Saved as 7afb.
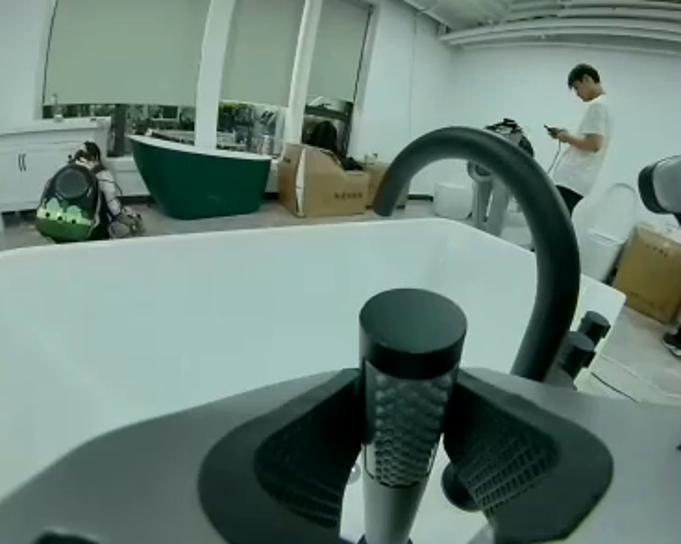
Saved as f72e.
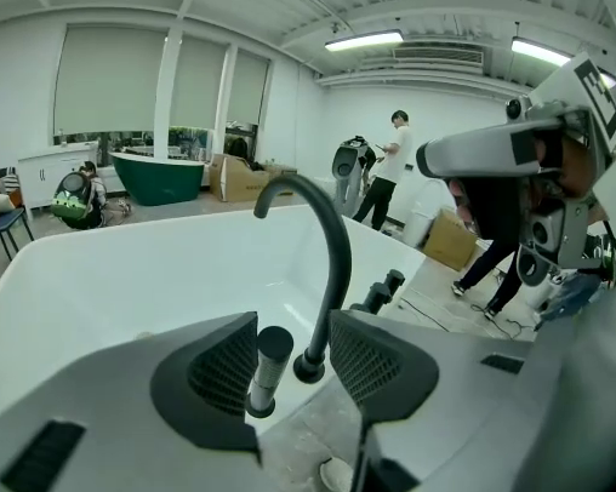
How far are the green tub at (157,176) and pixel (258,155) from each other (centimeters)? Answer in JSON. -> {"value_cm": 198}
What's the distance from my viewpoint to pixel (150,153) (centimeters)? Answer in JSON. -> {"value_cm": 196}
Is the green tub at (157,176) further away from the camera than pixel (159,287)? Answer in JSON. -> {"value": true}
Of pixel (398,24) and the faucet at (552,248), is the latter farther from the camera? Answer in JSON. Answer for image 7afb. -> {"value": false}
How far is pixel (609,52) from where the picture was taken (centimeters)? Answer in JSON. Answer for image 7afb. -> {"value_cm": 151}
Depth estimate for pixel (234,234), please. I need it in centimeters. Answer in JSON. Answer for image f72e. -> {"value_cm": 80}
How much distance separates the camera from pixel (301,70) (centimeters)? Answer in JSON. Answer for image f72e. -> {"value_cm": 265}
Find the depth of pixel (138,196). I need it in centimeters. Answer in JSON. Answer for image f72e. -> {"value_cm": 163}
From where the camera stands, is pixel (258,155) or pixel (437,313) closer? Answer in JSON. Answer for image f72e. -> {"value": "pixel (437,313)"}
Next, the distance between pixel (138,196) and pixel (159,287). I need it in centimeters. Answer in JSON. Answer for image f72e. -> {"value_cm": 191}
